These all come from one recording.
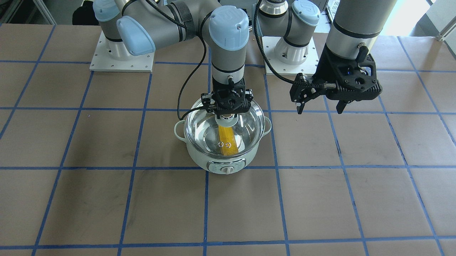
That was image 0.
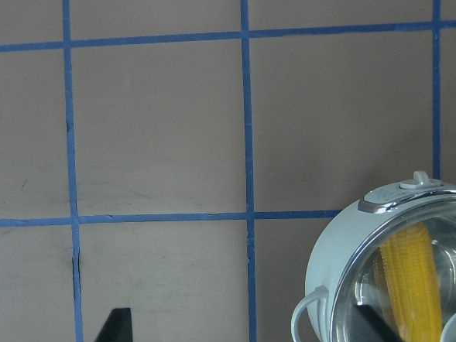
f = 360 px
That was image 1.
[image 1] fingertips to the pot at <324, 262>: 25.0 centimeters.
